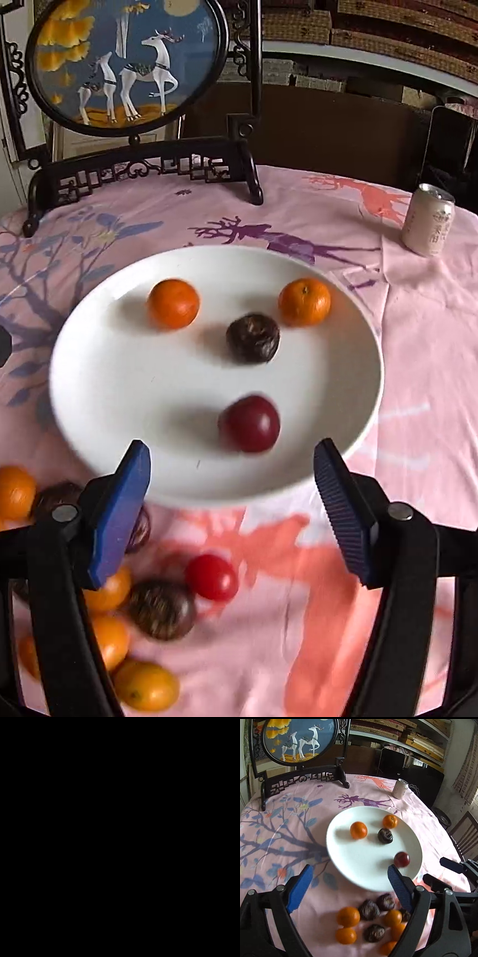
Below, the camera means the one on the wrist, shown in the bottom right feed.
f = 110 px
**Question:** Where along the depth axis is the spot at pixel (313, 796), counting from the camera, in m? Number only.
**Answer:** 0.380

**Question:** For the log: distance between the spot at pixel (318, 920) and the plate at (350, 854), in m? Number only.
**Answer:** 0.161

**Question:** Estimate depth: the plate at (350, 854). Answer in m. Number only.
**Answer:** 0.256

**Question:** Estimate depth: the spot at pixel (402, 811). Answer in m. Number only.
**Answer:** 0.411

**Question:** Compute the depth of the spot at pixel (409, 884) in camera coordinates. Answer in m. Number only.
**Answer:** 0.080

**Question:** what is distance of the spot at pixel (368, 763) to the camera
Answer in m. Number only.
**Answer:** 0.968

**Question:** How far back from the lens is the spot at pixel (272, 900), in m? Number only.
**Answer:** 0.050

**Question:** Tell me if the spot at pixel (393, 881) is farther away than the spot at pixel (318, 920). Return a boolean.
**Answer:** False

